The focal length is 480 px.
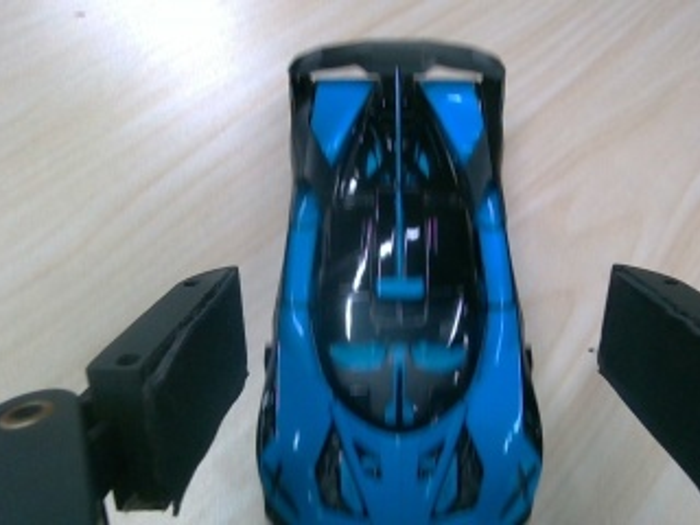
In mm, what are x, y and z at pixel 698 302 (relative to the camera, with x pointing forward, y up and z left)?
(70, -6, -54)

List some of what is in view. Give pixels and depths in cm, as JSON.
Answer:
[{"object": "blue-and-black toy car", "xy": [401, 329], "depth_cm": 11.3}, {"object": "pale wooden table", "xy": [77, 141], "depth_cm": 18.3}]

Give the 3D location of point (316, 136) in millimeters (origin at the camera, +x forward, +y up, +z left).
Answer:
(140, 37, 10)

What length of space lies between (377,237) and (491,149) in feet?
0.154

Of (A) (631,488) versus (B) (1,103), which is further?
(B) (1,103)

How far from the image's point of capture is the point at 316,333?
0.116m

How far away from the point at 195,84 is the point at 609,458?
195 millimetres

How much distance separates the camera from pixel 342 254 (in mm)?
122

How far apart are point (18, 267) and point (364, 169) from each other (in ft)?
0.389

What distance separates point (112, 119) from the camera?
187 mm

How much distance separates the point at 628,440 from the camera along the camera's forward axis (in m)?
0.128

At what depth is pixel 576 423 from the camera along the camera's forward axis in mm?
131

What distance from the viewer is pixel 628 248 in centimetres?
15.4

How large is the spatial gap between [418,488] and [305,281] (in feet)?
0.182

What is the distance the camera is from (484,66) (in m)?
0.152

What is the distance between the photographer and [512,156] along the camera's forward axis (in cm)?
17.2

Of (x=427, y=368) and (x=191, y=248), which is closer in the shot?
(x=427, y=368)

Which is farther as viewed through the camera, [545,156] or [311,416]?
[545,156]
